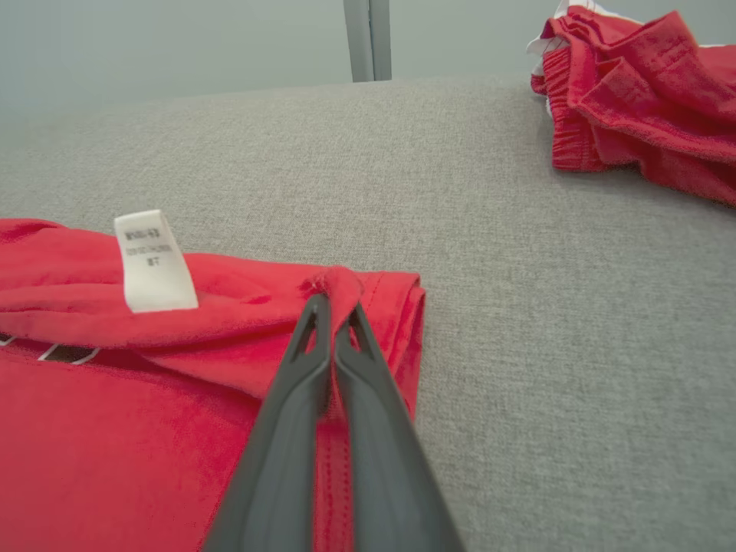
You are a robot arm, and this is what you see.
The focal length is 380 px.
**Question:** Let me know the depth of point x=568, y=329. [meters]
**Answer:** Roughly 0.148 m from the viewpoint.

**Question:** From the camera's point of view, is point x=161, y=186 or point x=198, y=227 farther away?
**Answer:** Point x=161, y=186.

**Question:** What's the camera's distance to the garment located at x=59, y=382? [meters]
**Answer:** 0.140 m, roughly.

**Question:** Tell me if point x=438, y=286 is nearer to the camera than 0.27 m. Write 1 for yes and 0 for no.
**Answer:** 1

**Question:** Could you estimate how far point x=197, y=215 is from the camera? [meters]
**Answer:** 0.210 m, roughly.

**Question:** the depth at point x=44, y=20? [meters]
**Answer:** It's 0.605 m away.

